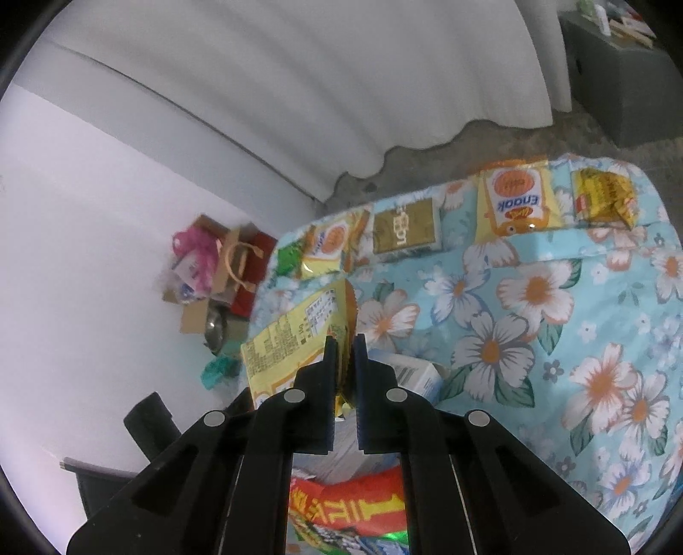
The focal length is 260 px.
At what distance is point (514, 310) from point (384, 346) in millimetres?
111

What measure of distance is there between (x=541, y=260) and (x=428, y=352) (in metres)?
0.112

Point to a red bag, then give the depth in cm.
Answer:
(354, 500), 10.3 cm

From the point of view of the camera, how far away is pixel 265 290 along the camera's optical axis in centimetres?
39.0

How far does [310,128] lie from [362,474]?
115.6 centimetres

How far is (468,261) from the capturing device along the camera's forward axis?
19.2 centimetres

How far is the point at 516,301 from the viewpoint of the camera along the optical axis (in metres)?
0.160

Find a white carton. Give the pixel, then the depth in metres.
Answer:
[410,376], 0.160 metres

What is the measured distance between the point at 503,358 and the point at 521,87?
951mm

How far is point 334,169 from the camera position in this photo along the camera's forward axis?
1194 mm

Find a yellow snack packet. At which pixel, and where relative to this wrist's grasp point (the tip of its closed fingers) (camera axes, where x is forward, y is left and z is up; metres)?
(295,337), offset (0.018, 0.030, 0.005)

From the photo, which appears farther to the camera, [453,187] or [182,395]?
[182,395]

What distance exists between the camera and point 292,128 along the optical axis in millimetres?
970

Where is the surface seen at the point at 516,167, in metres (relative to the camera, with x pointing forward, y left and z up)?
(0.189, -0.156, 0.106)

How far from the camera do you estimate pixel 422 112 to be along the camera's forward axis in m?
0.869

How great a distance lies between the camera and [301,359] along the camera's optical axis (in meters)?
0.135

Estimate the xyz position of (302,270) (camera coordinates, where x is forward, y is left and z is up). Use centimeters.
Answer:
(33.4, 5.5, 1.6)

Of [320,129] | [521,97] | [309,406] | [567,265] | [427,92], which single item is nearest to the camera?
[309,406]

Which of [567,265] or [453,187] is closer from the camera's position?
[567,265]

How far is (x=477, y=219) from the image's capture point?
20.2 centimetres
